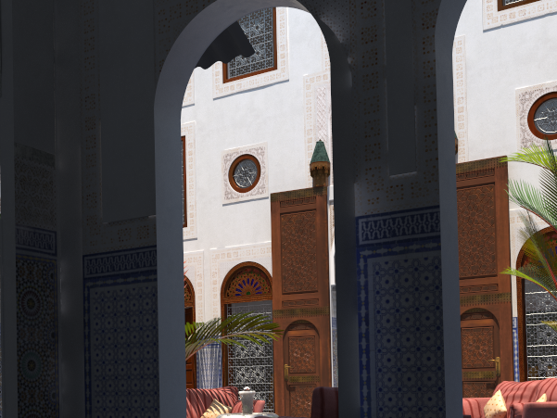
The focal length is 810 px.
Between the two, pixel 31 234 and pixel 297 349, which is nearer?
pixel 31 234

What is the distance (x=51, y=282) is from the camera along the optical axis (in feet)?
10.1

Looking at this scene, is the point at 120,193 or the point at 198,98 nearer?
the point at 120,193

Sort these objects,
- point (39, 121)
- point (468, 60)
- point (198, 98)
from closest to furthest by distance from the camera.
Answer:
1. point (39, 121)
2. point (468, 60)
3. point (198, 98)

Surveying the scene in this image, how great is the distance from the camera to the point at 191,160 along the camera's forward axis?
872cm

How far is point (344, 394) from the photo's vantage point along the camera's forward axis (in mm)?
2311

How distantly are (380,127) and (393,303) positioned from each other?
20.8 inches

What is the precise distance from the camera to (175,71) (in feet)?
9.37

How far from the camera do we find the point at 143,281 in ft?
9.47

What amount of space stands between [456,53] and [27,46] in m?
5.00

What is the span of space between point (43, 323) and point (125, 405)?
465mm

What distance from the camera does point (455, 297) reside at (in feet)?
7.47

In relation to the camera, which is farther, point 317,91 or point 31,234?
point 317,91

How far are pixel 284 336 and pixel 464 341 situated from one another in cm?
172

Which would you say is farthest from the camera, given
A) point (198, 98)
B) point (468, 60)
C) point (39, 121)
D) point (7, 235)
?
point (198, 98)

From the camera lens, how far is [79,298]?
3047mm

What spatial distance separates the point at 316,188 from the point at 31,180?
16.2ft

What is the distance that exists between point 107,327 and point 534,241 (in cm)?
397

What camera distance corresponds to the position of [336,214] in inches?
94.6

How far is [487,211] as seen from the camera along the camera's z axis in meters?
6.99

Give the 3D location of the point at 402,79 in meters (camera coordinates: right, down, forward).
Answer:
(0.36, -0.37, 2.51)

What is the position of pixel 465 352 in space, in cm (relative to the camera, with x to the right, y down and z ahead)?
(159, 121, 686)

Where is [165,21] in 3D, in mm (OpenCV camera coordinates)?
(-403, -649, 3020)
